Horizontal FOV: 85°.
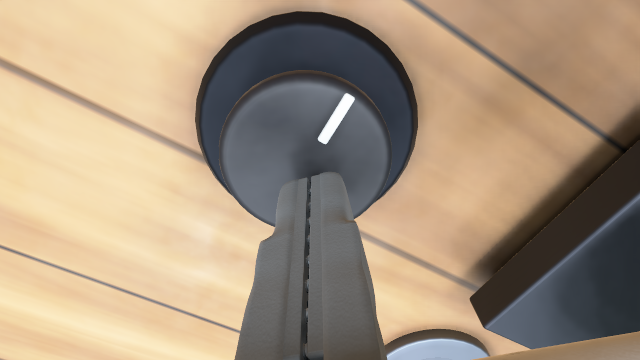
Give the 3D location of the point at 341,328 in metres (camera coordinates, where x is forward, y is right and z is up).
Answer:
(0.066, 0.004, -0.028)

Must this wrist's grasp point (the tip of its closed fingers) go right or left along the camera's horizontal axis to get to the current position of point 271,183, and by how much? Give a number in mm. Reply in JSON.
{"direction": "left", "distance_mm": 18}

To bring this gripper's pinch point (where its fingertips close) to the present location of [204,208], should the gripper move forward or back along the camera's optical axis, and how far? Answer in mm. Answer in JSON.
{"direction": "forward", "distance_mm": 45}

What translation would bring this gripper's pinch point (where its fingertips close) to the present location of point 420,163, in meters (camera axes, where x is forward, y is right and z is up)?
(0.033, 0.053, 0.007)

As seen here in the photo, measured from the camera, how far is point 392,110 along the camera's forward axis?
154 mm

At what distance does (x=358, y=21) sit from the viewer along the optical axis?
0.484 ft

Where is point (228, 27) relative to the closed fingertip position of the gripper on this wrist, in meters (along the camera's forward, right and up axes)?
(0.002, -0.037, 0.063)

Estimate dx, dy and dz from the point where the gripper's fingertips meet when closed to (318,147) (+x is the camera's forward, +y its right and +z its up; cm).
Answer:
(-1.5, 0.1, 1.1)

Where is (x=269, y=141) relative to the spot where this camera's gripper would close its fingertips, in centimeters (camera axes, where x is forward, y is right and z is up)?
(-1.6, -1.8, 1.3)

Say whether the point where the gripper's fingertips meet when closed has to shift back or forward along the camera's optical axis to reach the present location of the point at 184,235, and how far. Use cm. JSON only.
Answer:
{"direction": "forward", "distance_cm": 5.3}

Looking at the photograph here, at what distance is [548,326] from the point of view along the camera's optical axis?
18.6cm

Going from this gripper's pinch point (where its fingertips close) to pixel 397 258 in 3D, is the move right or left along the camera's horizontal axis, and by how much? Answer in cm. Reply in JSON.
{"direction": "right", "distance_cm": 4.7}

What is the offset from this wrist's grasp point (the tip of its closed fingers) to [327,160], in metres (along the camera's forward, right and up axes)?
(-0.012, 0.004, 0.006)

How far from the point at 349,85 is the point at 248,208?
0.208 feet

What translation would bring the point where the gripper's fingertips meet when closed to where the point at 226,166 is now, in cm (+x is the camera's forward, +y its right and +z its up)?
(-1.1, -3.5, 0.4)

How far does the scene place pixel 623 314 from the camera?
0.600 ft

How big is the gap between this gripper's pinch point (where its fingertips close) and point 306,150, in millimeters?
18

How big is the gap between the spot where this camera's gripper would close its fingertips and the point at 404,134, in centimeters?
4.6

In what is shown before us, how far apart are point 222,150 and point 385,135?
0.06m

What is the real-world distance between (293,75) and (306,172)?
0.04m
